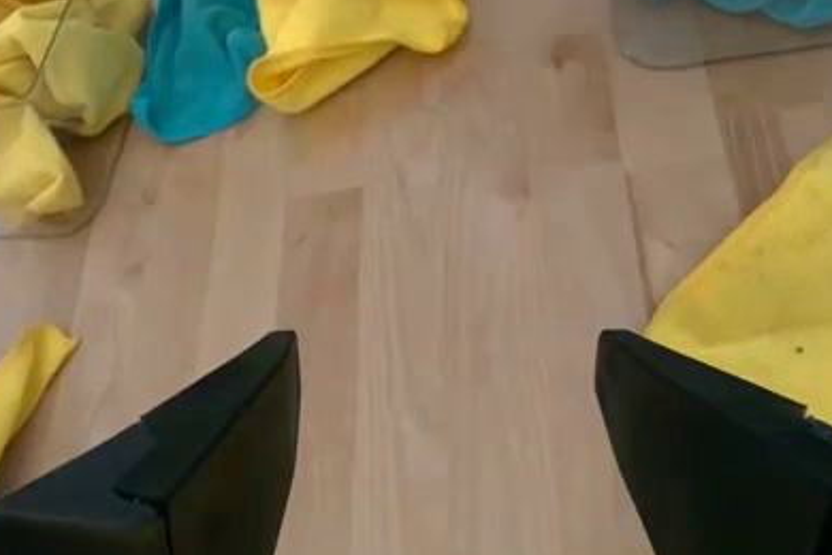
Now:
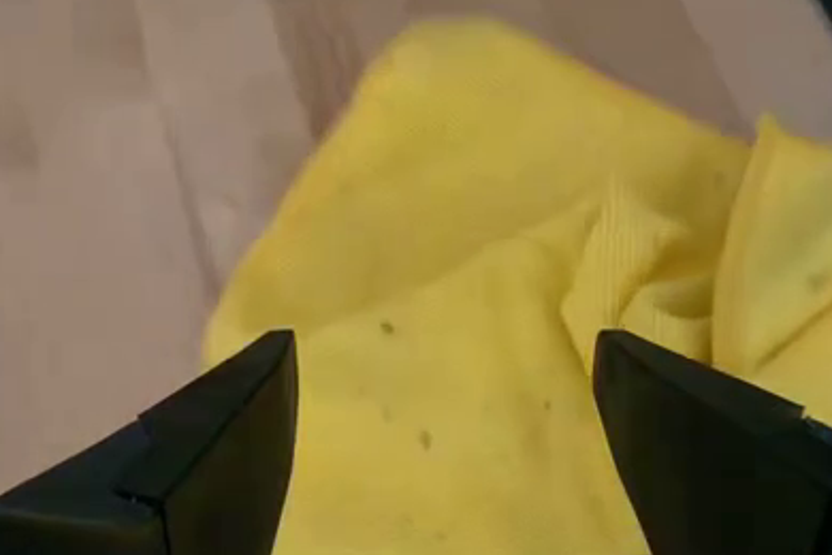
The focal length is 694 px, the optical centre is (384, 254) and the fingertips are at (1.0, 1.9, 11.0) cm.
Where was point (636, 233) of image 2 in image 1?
out of view
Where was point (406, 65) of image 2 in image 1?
[829, 165]
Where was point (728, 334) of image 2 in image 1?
out of view
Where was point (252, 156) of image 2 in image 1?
[689, 213]
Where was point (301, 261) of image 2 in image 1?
[726, 294]
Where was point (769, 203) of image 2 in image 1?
out of view
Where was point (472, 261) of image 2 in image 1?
out of view
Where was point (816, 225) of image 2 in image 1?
out of view
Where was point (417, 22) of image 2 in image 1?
out of view
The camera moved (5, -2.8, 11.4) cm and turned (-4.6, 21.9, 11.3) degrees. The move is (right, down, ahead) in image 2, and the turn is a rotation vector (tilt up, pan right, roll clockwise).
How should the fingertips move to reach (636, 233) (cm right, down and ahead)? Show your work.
In image 1: out of view, so can't triangulate
Depth: about 19.7 cm
Right of the camera = (x - centre x) * depth / focal length = (636 - 384) * 19.7 / 694 = 7.2 cm
Down from the camera = (y - centre y) * depth / focal length = (233 - 254) * 19.7 / 694 = -0.6 cm
Offset = (right, down, depth) - fingertips = (7.2, -0.6, 19.7) - (1.0, 1.9, 11.0) = (6.2, -2.5, 8.7) cm
Would the fingertips close on that exact spot? no
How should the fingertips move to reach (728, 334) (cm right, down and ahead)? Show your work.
In image 1: out of view, so can't triangulate
Depth: about 16.0 cm
Right of the camera = (x - centre x) * depth / focal length = (728 - 384) * 16.0 / 694 = 7.9 cm
Down from the camera = (y - centre y) * depth / focal length = (334 - 254) * 16.0 / 694 = 1.8 cm
Offset = (right, down, depth) - fingertips = (7.9, 1.8, 16.0) - (1.0, 1.9, 11.0) = (6.9, -0.1, 5.0) cm
Would the fingertips close on that exact spot? no
